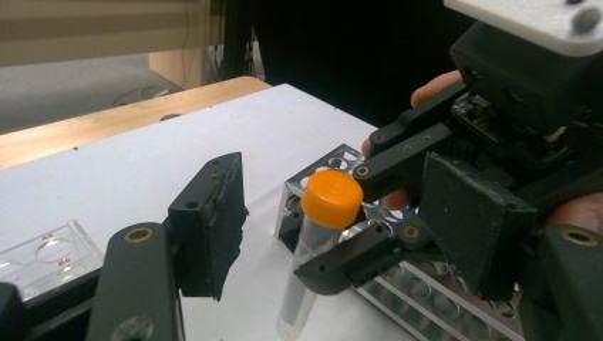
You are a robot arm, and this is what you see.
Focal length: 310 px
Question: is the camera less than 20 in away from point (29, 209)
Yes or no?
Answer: Yes.

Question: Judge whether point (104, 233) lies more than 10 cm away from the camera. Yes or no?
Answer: Yes.

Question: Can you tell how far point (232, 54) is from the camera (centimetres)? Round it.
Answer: The camera is 148 cm from point (232, 54).

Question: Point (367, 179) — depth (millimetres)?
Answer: It's 143 mm away.

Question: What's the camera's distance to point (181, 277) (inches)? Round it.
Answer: Close to 3 in.

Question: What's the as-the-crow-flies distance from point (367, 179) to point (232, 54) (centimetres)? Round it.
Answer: 150 cm

